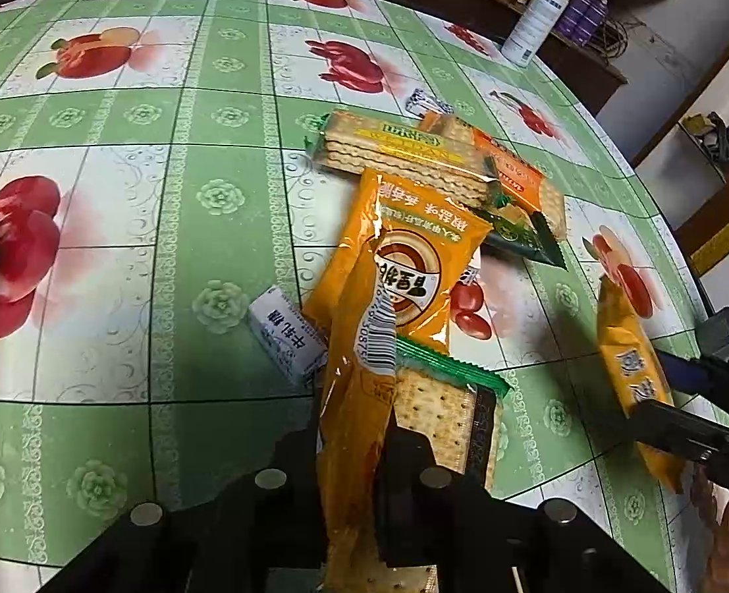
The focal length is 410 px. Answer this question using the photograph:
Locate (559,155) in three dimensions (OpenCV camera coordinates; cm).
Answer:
(19.2, -13.7, 34.9)

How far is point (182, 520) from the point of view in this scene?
6.6 centimetres

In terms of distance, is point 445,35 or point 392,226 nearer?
point 392,226

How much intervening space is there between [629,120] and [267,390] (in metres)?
1.718

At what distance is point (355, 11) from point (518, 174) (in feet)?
0.962

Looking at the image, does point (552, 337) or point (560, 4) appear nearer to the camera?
point (552, 337)

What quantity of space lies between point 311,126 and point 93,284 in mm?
157

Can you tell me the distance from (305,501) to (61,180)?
0.601 ft

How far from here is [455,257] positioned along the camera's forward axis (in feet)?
0.552

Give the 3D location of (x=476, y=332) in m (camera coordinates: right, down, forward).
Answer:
(0.054, 0.017, 0.190)

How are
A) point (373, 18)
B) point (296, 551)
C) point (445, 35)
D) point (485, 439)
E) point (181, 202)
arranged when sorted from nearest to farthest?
point (296, 551), point (485, 439), point (181, 202), point (373, 18), point (445, 35)

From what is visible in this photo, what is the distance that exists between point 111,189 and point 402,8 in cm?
46.1

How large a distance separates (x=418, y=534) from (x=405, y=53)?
405 millimetres

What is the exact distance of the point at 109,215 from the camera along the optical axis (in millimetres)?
152

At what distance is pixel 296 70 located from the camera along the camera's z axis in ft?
0.865

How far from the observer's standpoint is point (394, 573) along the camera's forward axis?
0.104 m

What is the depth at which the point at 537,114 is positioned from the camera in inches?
15.49

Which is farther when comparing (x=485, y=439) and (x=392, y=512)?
(x=485, y=439)

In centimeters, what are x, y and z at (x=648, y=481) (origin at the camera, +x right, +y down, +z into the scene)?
(17.3, 11.2, 18.2)

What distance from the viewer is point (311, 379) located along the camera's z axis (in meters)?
0.146

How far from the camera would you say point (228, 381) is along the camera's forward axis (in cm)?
13.8

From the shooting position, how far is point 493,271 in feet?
0.715

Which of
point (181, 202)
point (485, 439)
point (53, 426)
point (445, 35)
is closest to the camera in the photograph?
point (53, 426)
